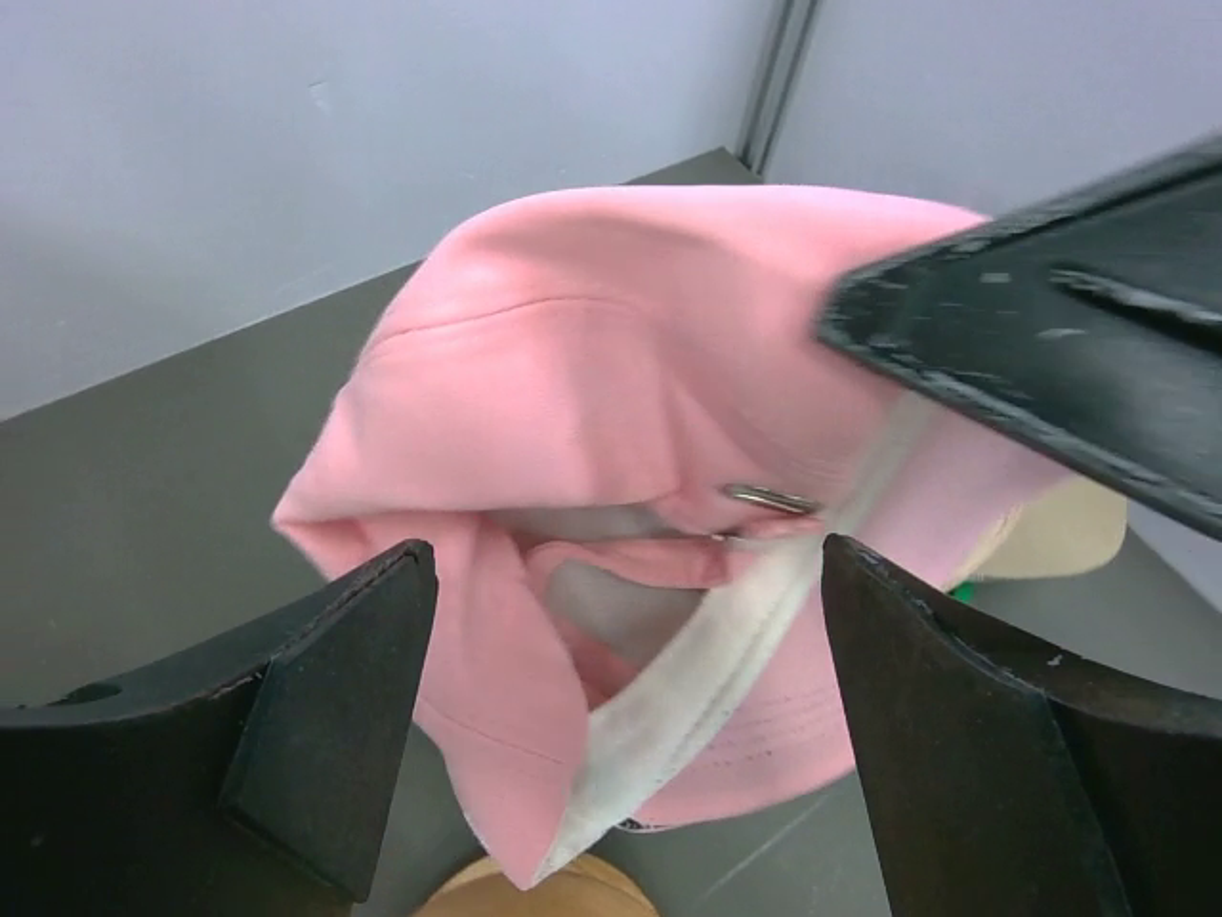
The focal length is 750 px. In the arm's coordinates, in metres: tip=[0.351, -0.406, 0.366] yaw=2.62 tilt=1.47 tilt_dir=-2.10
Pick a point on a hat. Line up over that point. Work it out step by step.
Hat: pixel (596, 405)
Spot straight below the gripper: (565, 821)
Error right in the image ≈ -0.008 m, ignoring height (the point only appears right of the landing spot because of the viewpoint)
Error up in the image ≈ 0.029 m
Image right, in the arm's axes = (cos(yaw), sin(yaw)) = (cos(2.62), sin(2.62)) = (-0.867, 0.498)
Image up, in the arm's axes = (-sin(yaw), cos(yaw)) = (-0.498, -0.867)
Move = error right × image right + error up × image up = -0.008 × (-0.867, 0.498) + 0.029 × (-0.498, -0.867) = (-0.008, -0.029) m
New position = tip + move = (0.351, -0.406) + (-0.008, -0.029) = (0.343, -0.435) m
Length of the move = √((-0.008)² + (-0.029)²) = 0.030 m
Already lined up (within 0.02 m)? 0.030 ≥ 0.02, so no
